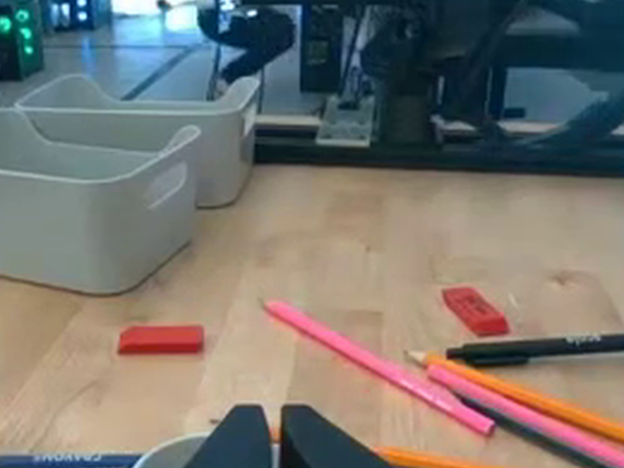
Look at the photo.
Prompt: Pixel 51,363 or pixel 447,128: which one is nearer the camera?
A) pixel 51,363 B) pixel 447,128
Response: A

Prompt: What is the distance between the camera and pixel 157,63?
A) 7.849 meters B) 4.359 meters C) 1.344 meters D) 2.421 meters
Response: B

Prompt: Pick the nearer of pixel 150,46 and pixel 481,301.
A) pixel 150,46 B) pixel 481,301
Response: B

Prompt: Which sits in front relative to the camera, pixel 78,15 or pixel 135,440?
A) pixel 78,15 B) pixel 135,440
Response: B

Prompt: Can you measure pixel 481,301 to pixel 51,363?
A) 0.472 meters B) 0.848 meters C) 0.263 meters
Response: C

